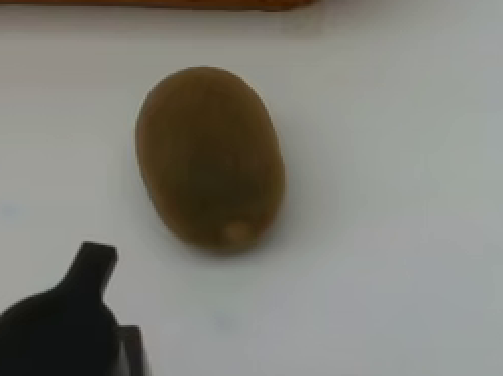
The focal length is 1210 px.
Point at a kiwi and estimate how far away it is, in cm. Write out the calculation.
Location: (213, 166)
Edges: (146, 182), (276, 138)
Size in pixels = sqrt((276 - 146)^2 + (182 - 138)^2) = 137 px
Physical size: about 5.2 cm
Distance = focal length * physical size / size in pixels = 1210 * 5.2 / 137 = 45.9 cm
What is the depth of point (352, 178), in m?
0.49
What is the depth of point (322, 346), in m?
0.44
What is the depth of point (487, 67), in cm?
53.7
